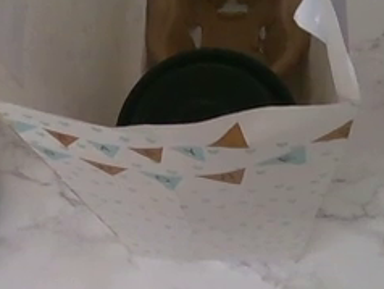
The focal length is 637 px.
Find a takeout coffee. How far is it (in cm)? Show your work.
Location: (206, 93)
Endpoints: (126, 99), (272, 71)
Apparent span = sqrt((272 - 126)^2 + (99 - 71)^2) = 149 px
Actual span: about 6.9 cm
Distance from the camera = focal length * actual span / apparent span = 637 * 6.9 / 149 = 29.5 cm
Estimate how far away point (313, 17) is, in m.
0.19
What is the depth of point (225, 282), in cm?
42.3
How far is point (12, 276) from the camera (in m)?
0.46
